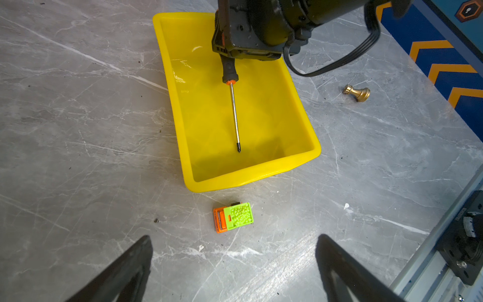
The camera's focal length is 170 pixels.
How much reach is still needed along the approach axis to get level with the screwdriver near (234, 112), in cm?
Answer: 20.3 centimetres
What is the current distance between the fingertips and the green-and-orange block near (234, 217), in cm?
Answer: 13.0 centimetres
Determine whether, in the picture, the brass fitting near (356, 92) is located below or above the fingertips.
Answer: Above
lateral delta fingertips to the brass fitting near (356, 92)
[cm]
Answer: Right: 26.6 centimetres
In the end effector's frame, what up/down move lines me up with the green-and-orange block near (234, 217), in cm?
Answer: Down: 8.6 centimetres
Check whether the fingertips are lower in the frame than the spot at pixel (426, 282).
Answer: No
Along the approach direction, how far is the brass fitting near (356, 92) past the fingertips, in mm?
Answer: 315 millimetres
